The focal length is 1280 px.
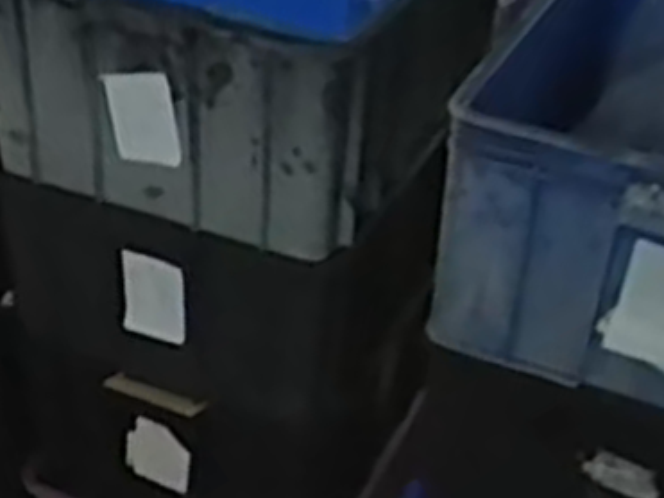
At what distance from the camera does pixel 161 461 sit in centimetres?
142.0

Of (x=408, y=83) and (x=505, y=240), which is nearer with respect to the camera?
(x=505, y=240)

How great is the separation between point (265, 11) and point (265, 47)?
34mm

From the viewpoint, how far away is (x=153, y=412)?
4.527ft

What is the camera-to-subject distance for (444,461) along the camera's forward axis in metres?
1.185

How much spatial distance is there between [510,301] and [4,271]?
0.583m

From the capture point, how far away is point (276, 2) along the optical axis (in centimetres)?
110.6

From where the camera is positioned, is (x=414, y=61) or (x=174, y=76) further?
(x=414, y=61)

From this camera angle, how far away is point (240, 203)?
1206 millimetres

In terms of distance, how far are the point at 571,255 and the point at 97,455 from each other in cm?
67.0

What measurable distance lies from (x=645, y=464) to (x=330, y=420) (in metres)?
0.399

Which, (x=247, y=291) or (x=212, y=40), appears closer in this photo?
(x=212, y=40)

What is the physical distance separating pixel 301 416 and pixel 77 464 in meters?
0.303

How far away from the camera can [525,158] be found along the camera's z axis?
3.279 ft

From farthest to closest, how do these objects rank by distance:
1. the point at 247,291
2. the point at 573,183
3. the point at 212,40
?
1. the point at 247,291
2. the point at 212,40
3. the point at 573,183

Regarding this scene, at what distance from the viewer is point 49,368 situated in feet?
4.592

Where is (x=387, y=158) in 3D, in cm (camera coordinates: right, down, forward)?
(5.7, -9.1, 132.6)

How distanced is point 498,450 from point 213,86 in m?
0.412

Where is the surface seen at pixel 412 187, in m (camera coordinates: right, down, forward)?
(0.086, -0.065, 1.376)

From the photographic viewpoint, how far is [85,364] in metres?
1.382

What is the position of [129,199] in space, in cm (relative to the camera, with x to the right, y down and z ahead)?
(-19.8, -4.8, 126.1)

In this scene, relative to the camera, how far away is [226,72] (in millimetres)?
1136

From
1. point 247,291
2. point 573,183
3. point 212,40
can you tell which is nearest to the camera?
point 573,183
